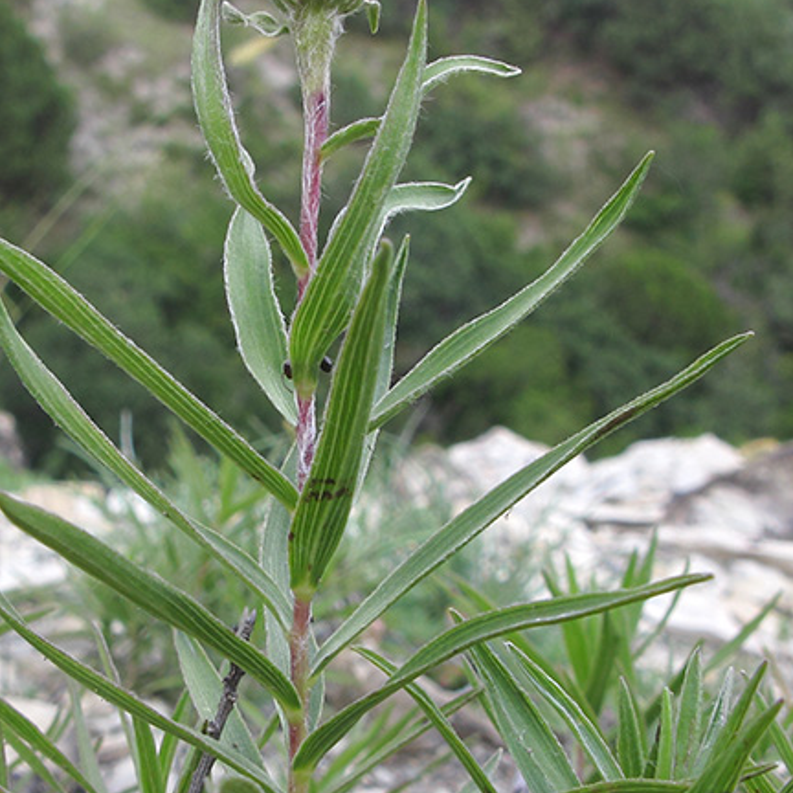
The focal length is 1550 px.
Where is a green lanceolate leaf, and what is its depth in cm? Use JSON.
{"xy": [500, 505], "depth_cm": 14.8}
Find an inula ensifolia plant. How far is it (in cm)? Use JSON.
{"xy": [325, 648], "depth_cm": 15.5}
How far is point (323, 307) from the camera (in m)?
0.151
